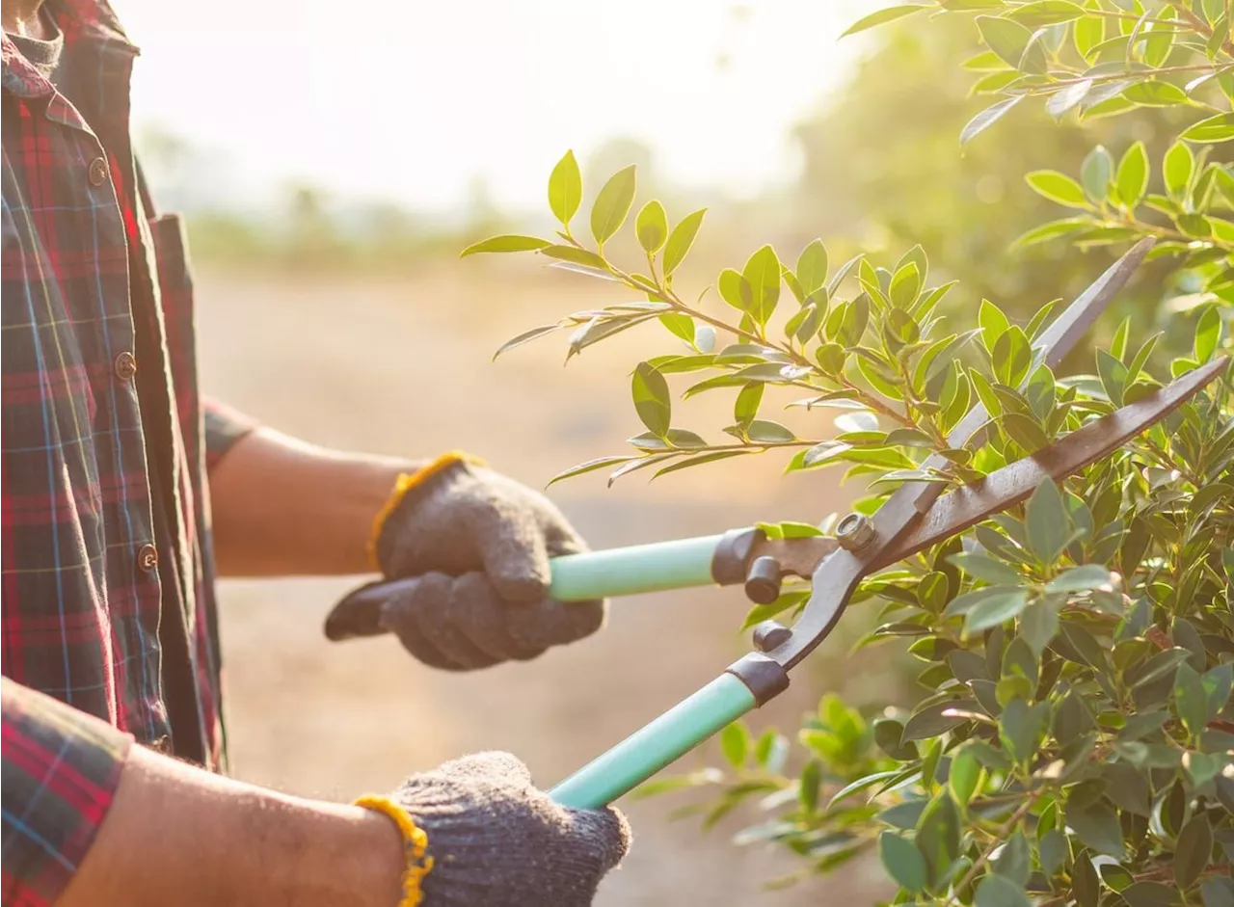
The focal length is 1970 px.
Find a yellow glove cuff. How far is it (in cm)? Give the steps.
Position in the image: (408, 487)
Edges: (368, 553), (453, 450)
Size in the image = sqrt((453 - 368)^2 + (553 - 450)^2) = 134 px
True size: about 8.8 cm
Depth = focal length * true size / size in the image = 1970 * 8.8 / 134 = 129.4 cm
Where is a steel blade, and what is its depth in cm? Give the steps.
Position in the image: (1044, 466)
Edges: (871, 564), (1226, 361)
Size in the image = sqrt((1226 - 871)^2 + (564 - 361)^2) = 409 px
True size: about 18.7 cm
Depth = focal length * true size / size in the image = 1970 * 18.7 / 409 = 90.1 cm
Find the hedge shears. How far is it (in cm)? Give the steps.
Position in the image: (834, 554)
Edges: (550, 795), (1223, 357)
Size in the image = sqrt((1223 - 550)^2 + (795 - 357)^2) = 803 px
True size: about 40.2 cm
Depth = focal length * true size / size in the image = 1970 * 40.2 / 803 = 98.6 cm
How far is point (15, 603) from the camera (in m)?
1.02
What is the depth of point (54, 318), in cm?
103.2
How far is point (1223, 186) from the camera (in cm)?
96.1
